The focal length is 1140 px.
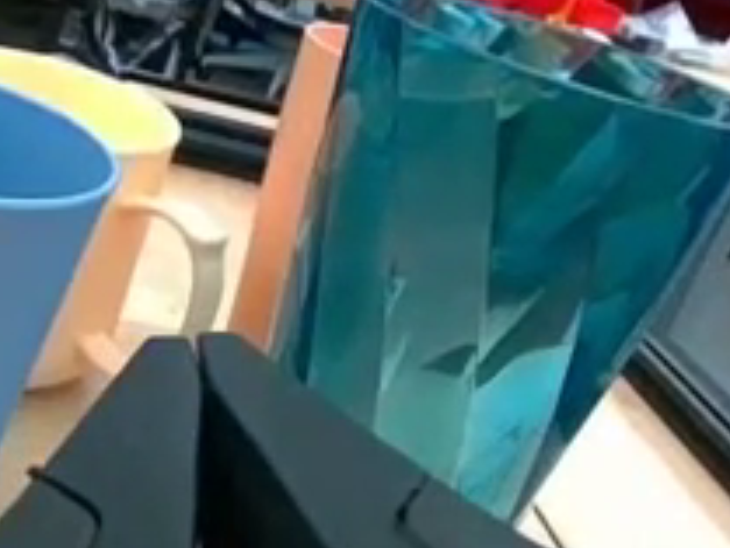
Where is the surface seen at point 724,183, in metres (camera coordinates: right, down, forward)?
(0.068, -0.019, 0.247)

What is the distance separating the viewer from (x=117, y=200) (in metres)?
0.33

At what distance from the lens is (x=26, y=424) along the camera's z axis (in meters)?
0.34

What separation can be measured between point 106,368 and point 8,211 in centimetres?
18.1

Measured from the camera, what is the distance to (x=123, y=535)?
0.07 metres

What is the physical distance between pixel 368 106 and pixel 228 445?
166mm

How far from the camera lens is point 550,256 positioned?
0.782 feet

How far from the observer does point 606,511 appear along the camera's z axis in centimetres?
52.6

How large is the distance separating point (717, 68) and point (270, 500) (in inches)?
121.16

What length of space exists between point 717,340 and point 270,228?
134.20 inches

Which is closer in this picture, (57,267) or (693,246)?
(57,267)

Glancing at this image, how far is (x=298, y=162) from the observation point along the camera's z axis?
1.166 feet

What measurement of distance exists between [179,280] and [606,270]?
1.208 ft

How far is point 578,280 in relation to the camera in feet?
0.79

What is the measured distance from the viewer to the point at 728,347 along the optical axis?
357.8cm

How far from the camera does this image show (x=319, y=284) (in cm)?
26.0

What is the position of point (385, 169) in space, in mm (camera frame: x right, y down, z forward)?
(3, -22, 243)

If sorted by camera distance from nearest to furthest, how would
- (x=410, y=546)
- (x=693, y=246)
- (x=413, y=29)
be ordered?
(x=410, y=546) < (x=413, y=29) < (x=693, y=246)

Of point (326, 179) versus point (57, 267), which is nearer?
point (57, 267)

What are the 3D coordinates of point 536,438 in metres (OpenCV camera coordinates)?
(0.034, 0.035, 0.264)

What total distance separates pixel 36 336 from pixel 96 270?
0.12 metres

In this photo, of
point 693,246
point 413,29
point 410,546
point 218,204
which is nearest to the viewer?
point 410,546
